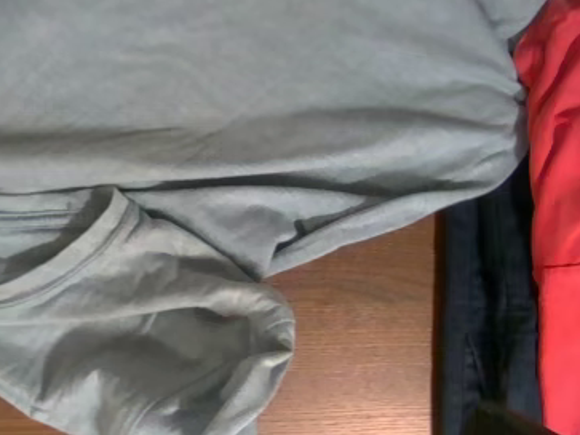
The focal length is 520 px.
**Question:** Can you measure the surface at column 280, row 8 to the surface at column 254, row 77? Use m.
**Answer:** approx. 0.048 metres

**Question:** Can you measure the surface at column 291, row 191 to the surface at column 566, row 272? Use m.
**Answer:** approx. 0.168 metres

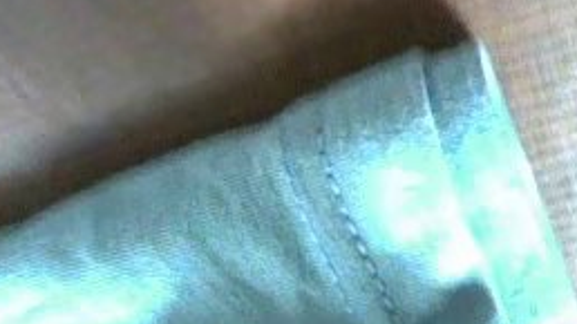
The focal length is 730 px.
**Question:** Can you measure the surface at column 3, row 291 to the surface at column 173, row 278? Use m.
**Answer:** approx. 0.028 metres

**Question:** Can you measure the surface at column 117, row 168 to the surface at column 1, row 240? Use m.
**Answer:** approx. 0.023 metres

